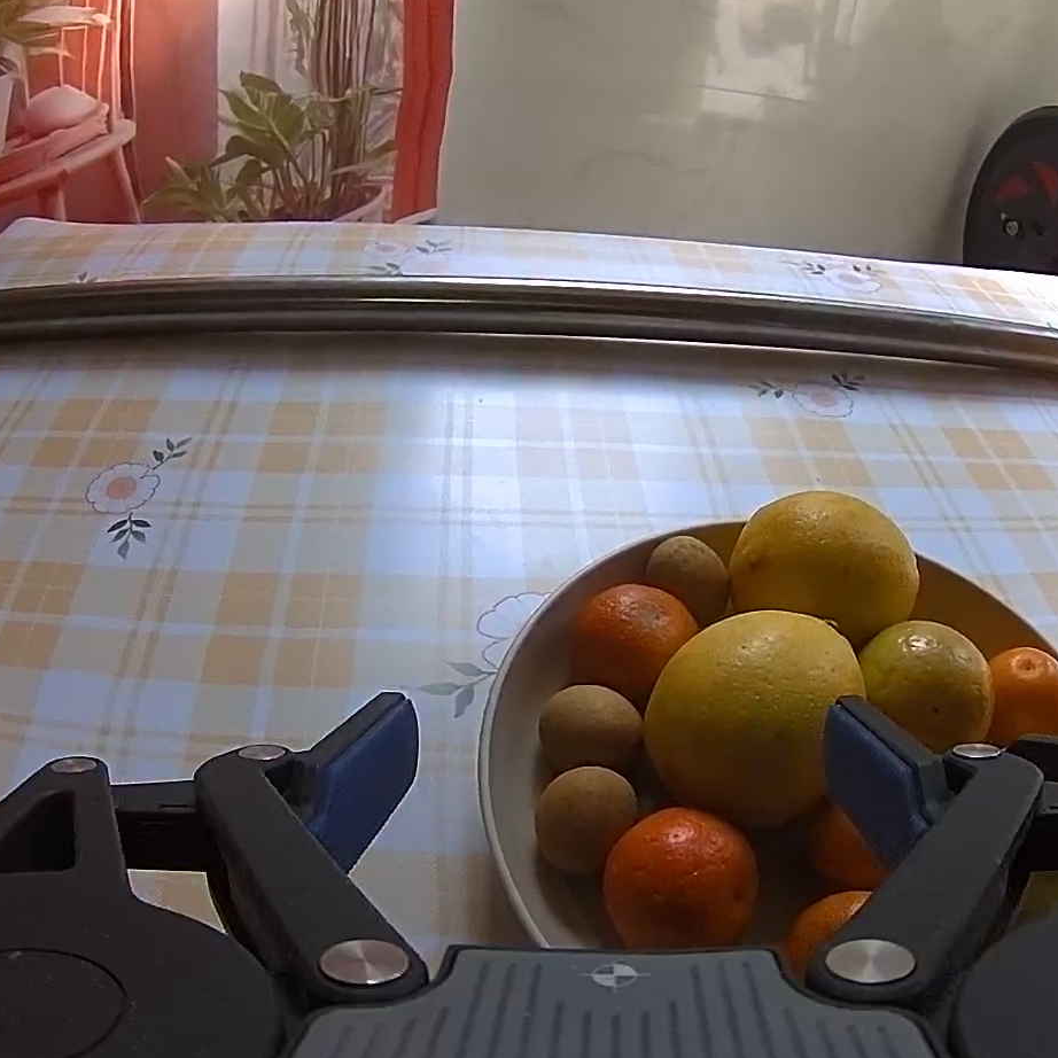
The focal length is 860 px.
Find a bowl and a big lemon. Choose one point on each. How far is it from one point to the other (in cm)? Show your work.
Bowl: pixel (559, 908), depth ≈ 19.9 cm
Big lemon: pixel (833, 555), depth ≈ 24.9 cm
Offset in the image plane ≈ 11.7 cm
Depth offset = 24.9 − 19.9 = 5.0 cm
Distance = √(offset in the image plane² + depth offset²) = √(11.7² + 5.0²) = 12.7 cm
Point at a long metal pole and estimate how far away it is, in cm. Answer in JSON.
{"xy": [131, 308], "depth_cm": 37.0}
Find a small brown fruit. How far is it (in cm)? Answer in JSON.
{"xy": [590, 804], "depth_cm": 20.3}
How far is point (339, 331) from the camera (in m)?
0.40
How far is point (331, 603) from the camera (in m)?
0.28
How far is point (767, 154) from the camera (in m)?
1.49
